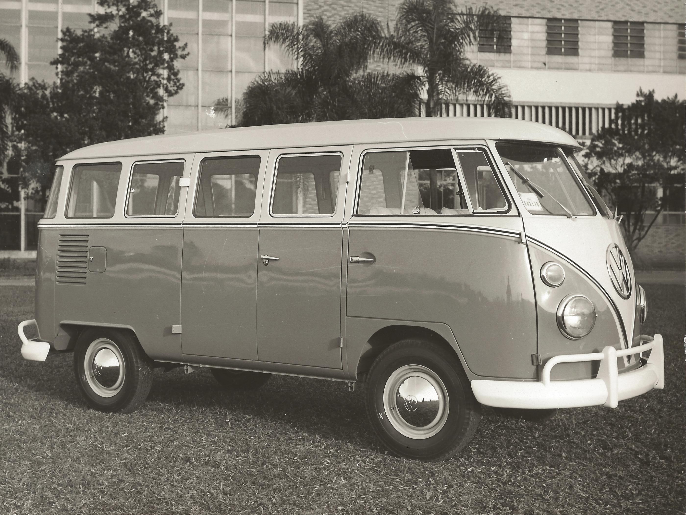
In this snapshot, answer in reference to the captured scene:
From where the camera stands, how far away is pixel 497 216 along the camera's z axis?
231 inches

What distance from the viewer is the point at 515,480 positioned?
566 cm

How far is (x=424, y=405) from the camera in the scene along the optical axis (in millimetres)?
6098

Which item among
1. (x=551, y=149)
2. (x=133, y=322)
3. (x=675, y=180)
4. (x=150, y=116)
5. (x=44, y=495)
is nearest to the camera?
(x=44, y=495)

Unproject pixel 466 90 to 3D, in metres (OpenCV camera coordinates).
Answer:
(3.36, -4.53, 23.44)

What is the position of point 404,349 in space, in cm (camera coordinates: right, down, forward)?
(44, 66, 614)

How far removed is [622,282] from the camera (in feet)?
20.0

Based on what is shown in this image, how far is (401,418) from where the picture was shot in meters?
6.21

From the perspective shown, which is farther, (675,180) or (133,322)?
(675,180)

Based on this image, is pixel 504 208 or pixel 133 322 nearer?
pixel 504 208

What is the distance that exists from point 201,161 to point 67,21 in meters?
30.1

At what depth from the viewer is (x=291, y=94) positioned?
24719 millimetres

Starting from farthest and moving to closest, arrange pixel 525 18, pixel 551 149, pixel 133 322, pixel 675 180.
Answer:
pixel 525 18 → pixel 675 180 → pixel 133 322 → pixel 551 149

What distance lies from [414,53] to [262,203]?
1729 centimetres

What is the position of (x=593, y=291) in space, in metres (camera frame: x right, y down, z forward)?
(1.69, 0.23, 5.83)

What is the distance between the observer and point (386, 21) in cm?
3200

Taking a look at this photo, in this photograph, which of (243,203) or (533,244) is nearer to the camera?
(533,244)

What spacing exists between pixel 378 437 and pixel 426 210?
169 cm

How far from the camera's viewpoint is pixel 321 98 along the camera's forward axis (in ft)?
80.1

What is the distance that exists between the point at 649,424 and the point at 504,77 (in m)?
31.3

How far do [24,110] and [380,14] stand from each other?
1527cm

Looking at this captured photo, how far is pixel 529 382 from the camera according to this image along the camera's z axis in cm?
570

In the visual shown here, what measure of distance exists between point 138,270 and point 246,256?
1.20 meters
